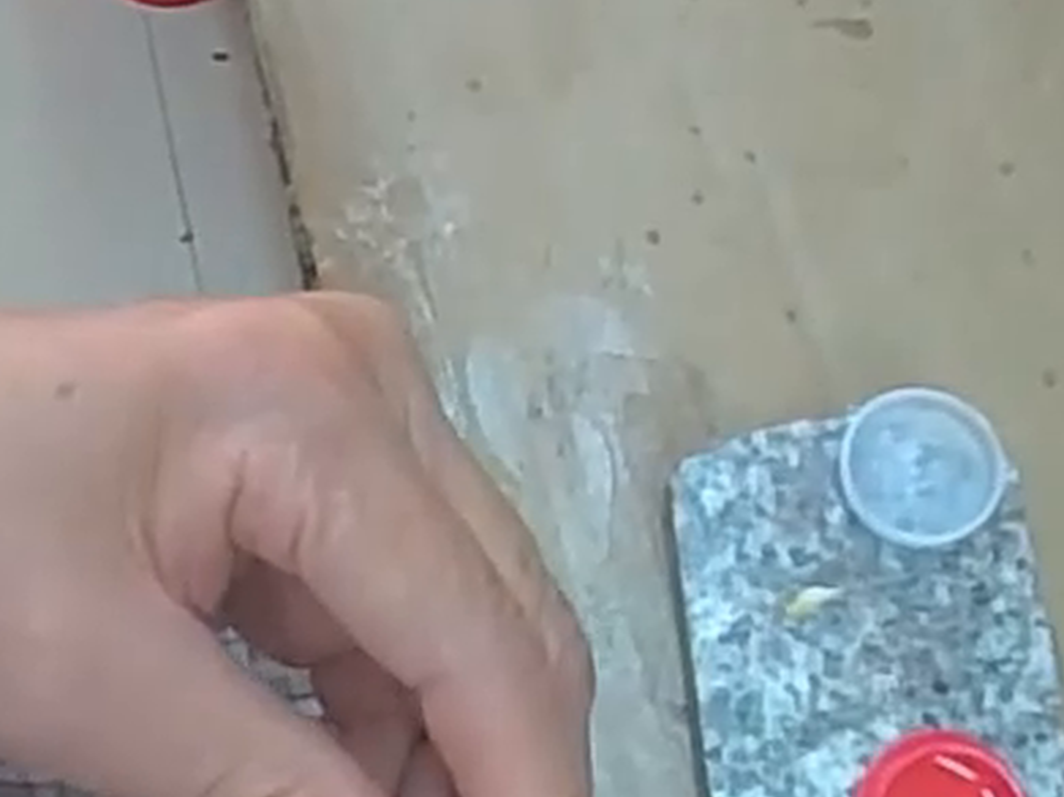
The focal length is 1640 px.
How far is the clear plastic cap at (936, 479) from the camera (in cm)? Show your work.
Endpoints: (837, 469), (1012, 469)
Physical span ≈ 3.0 cm
Span in the image = 1012 − 837 = 175 px
Depth = focal length × physical span / span in the image = 1640 × 3.0 / 175 = 28.1 cm
